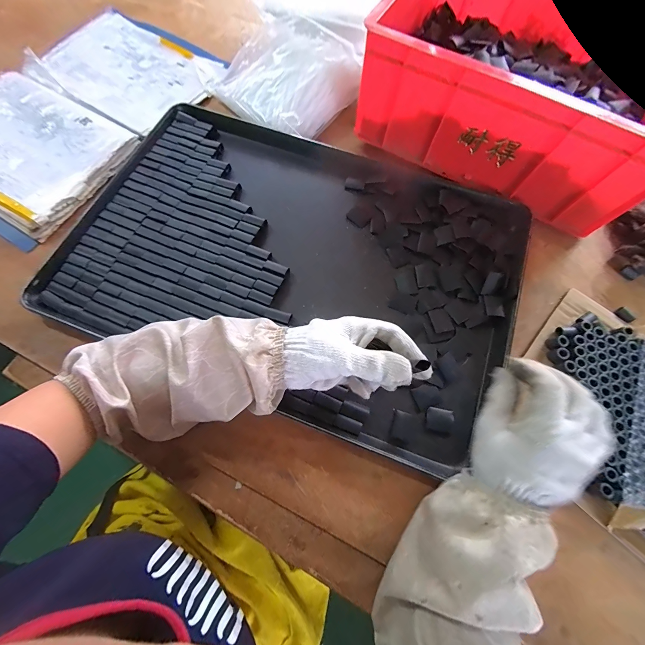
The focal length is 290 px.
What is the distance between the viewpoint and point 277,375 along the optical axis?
263mm

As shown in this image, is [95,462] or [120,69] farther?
[95,462]

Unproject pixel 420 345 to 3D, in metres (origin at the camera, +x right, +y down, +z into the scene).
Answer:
(0.125, 0.030, 0.366)

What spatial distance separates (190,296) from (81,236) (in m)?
0.189

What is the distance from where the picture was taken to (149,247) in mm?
403

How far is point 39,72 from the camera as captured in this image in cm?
51.7

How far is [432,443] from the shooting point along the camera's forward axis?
33.4cm

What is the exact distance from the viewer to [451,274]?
1.298ft

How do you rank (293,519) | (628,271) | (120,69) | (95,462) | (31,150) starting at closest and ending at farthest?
(293,519)
(628,271)
(31,150)
(120,69)
(95,462)

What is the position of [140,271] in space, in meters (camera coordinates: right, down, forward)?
(-0.245, -0.069, 0.390)

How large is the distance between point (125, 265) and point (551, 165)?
57.5 centimetres

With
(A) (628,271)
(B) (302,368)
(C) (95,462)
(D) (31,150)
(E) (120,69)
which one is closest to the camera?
(B) (302,368)

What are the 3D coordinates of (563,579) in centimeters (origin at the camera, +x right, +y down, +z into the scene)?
(24.9, 26.6, 29.9)

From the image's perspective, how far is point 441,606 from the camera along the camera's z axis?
231mm

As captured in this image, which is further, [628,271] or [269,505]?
[628,271]

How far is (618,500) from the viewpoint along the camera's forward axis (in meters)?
0.296

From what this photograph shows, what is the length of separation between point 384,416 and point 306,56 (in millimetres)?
563

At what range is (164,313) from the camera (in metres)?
0.368

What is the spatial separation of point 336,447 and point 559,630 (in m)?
0.276

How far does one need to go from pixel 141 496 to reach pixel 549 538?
1.605 feet

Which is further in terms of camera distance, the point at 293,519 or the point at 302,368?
the point at 293,519

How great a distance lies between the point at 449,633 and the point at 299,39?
772 millimetres

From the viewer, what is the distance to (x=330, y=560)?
1.021 feet
